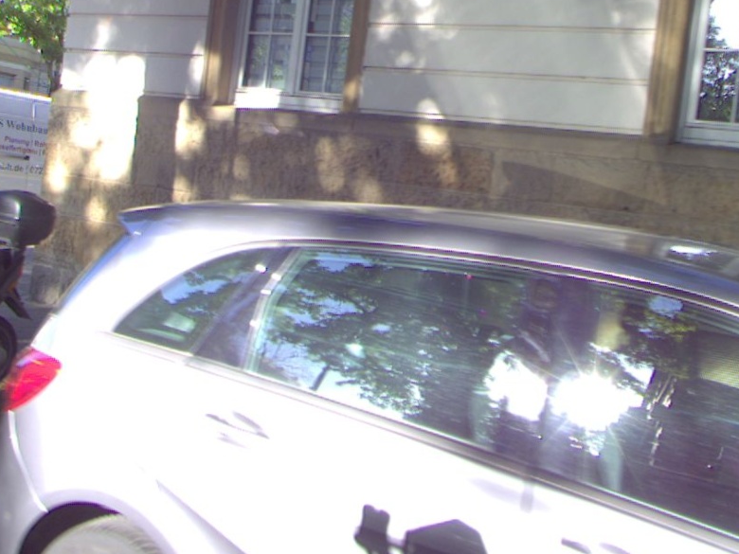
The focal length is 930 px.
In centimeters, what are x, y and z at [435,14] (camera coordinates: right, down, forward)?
(49, -187, 683)

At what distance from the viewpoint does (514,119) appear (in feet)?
21.5

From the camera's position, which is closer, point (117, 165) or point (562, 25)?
point (562, 25)

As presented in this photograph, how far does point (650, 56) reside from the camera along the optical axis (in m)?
6.08

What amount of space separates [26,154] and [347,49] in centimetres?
1022

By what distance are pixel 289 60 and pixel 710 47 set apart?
3.43 metres

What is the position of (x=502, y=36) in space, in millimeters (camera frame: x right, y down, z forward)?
(937, -1644, 6554)

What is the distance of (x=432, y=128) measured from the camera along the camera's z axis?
6818 millimetres

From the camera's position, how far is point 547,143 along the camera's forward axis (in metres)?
6.39

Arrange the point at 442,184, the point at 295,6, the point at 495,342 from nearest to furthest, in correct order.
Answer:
the point at 495,342
the point at 442,184
the point at 295,6

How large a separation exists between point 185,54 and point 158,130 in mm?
682

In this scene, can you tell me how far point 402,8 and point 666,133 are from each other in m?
2.19

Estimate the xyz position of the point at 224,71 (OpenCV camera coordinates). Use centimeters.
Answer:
(-125, -169, 790)

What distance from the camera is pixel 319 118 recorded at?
24.0 ft

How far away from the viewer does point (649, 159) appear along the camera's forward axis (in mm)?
6033

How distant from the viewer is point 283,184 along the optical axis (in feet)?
24.6

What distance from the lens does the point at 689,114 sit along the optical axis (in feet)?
20.2

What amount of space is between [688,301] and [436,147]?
4.84 metres

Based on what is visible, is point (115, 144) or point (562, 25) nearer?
point (562, 25)

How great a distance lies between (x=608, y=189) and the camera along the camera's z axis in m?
6.17

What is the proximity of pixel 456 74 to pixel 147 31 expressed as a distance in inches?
122

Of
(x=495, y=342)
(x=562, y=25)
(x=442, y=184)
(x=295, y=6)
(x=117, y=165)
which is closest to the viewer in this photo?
(x=495, y=342)
